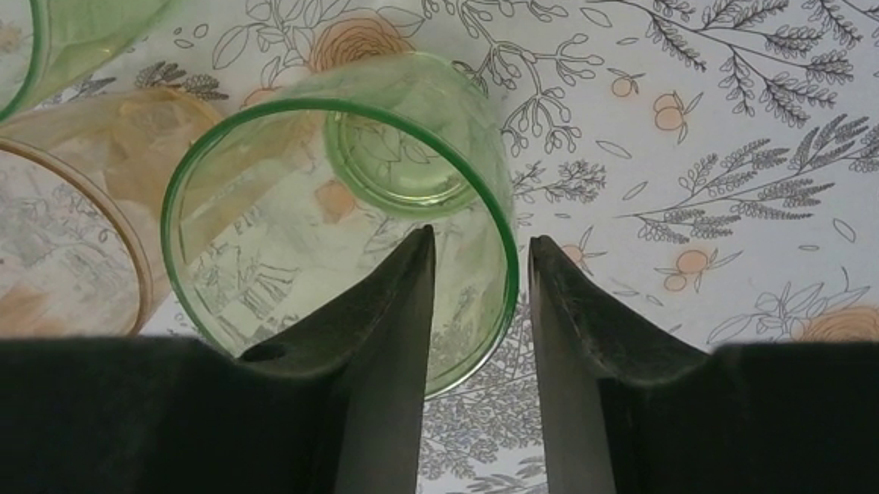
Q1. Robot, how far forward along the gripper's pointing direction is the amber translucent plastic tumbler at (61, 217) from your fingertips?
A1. 61 millimeters

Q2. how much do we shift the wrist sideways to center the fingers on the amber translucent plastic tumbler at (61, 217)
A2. 177 millimeters left

